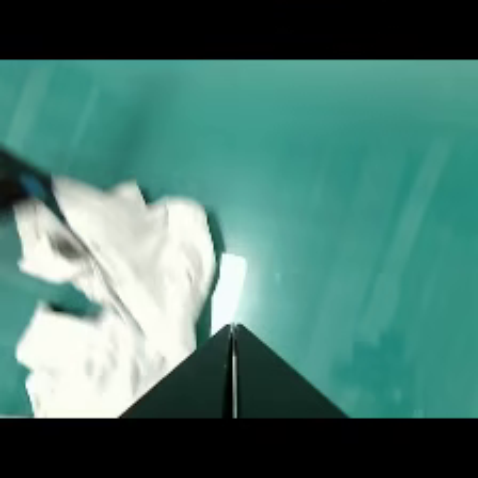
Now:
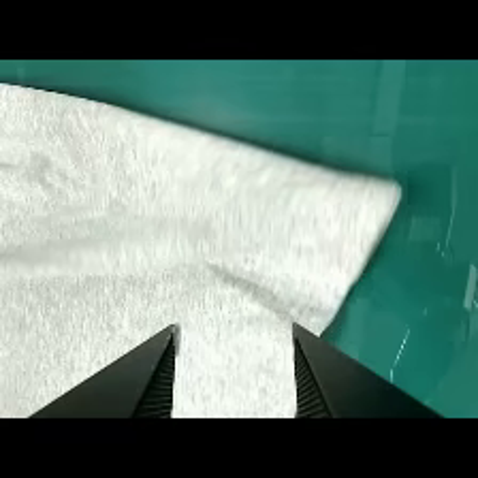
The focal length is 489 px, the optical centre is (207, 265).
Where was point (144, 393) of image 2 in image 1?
on the gripper
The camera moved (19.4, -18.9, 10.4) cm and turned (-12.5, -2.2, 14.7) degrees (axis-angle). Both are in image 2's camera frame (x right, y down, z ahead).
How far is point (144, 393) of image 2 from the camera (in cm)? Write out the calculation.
Match in image 1: it moves with the camera, so can't triangulate
Depth ~ 12.3 cm
